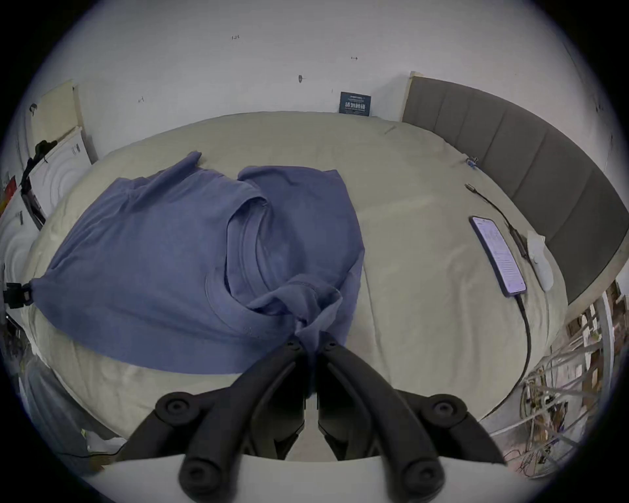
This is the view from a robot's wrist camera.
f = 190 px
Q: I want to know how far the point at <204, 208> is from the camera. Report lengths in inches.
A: About 7.8 in.
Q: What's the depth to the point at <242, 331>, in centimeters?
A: About 12.9 cm.
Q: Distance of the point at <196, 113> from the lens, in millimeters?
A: About 712 mm.
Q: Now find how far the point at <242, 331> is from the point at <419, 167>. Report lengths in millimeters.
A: About 438 mm.
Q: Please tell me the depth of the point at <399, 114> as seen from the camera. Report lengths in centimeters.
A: About 83.2 cm.
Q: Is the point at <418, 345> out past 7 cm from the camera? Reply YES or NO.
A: YES.
